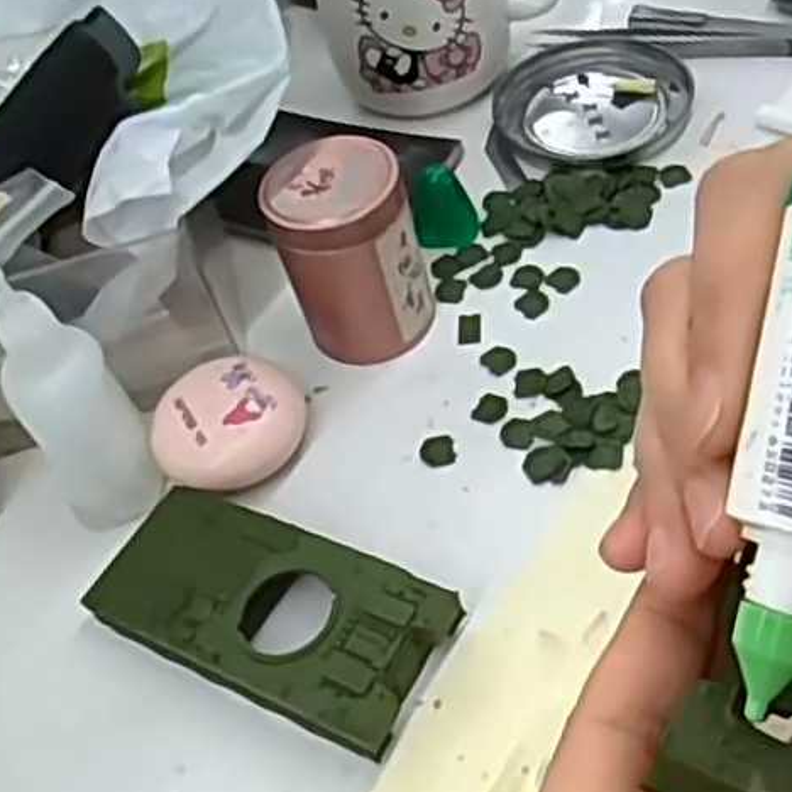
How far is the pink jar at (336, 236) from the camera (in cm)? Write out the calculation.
Edges: (317, 140), (379, 365)
Actual size ≈ 7.7 cm
Size in the image = sqrt((379 - 317)^2 + (365 - 140)^2) = 233 px
Focal length ≈ 1110 px
Depth = focal length * actual size / size in the image = 1110 * 7.7 / 233 = 36.7 cm
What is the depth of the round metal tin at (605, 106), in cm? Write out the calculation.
Edges: (492, 118), (695, 88)
Actual size ≈ 8.4 cm
Size in the image = sqrt((695 - 492)^2 + (118 - 88)^2) = 205 px
Depth = focal length * actual size / size in the image = 1110 * 8.4 / 205 = 45.5 cm
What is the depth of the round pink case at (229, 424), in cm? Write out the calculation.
Edges: (150, 421), (308, 421)
Actual size ≈ 5.0 cm
Size in the image = 308 - 150 = 158 px
Depth = focal length * actual size / size in the image = 1110 * 5.0 / 158 = 35.1 cm
